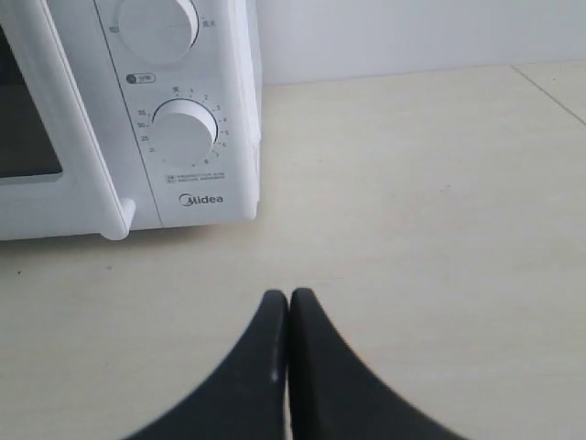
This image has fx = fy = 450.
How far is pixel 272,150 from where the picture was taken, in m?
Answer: 0.515
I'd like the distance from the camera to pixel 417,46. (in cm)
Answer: 64.6
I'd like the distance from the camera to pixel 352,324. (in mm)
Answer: 314
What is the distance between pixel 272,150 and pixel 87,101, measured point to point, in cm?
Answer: 23.7
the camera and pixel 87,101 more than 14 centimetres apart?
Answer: Yes.
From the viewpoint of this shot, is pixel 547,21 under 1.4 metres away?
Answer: Yes.
